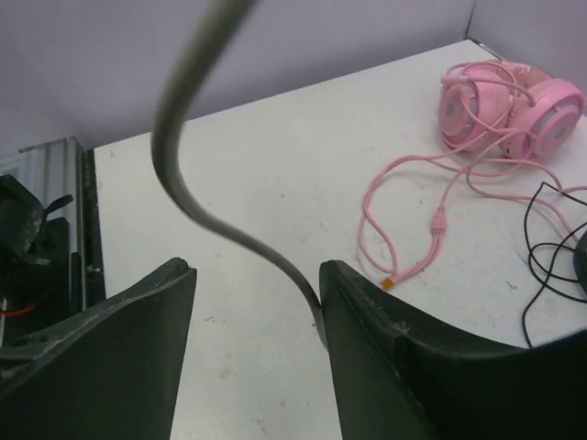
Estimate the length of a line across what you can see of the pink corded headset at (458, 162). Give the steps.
Actual size ≈ 27.4 cm
Edge pixels: (363, 200), (580, 115)
Size in pixels = sqrt((580 - 363)^2 + (200 - 115)^2) = 233 px
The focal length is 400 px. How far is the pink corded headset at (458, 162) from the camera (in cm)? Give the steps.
Distance from the camera = focal length * actual size / size in pixels = 400 * 27.4 / 233 = 47.0 cm
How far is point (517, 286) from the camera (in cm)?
41.5
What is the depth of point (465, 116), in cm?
49.4
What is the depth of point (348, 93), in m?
0.67
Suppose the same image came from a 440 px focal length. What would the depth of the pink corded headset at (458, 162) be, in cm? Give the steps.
Distance from the camera = focal length * actual size / size in pixels = 440 * 27.4 / 233 = 51.7 cm
